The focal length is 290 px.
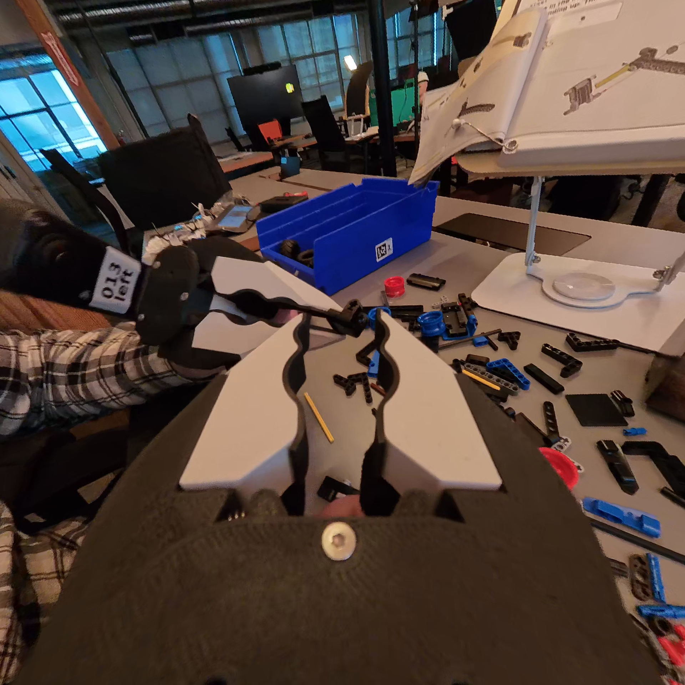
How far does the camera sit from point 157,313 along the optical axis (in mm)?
201

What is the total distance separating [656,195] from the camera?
1426mm

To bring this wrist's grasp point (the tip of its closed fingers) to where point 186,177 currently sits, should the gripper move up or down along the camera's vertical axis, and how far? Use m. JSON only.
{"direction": "up", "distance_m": 0.542}

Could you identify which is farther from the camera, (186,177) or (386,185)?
(186,177)

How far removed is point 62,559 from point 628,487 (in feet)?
1.524

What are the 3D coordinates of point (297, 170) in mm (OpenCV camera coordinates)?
(-211, -812, 1356)

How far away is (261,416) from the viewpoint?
0.078 meters

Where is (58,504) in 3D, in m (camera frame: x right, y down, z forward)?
(-0.380, 0.217, 0.385)

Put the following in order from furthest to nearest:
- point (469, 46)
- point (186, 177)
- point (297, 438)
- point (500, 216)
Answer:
point (469, 46), point (186, 177), point (500, 216), point (297, 438)

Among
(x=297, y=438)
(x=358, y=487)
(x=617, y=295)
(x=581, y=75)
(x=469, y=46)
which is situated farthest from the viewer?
(x=469, y=46)

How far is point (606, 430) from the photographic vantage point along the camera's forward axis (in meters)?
0.237

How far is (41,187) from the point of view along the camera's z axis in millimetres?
4250

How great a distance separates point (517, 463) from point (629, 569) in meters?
0.200

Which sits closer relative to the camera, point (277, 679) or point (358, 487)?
point (277, 679)

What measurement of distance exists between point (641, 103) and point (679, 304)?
0.701ft

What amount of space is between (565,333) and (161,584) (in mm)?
399

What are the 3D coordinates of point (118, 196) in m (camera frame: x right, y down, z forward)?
(-0.770, -0.501, 0.986)

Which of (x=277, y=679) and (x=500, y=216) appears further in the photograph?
(x=500, y=216)

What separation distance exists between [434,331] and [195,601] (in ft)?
1.116

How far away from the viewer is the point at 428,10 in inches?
66.95

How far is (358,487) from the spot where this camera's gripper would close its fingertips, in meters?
0.163

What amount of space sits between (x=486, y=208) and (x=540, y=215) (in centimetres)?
11.8

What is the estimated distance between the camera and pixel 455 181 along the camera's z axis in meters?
2.583

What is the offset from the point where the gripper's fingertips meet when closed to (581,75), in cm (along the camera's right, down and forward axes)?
(22.1, -23.3, 11.4)

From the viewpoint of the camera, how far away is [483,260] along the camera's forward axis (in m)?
0.481

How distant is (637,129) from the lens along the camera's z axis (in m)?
0.238

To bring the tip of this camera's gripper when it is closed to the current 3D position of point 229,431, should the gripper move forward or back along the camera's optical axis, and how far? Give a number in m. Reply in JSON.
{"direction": "back", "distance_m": 0.079}
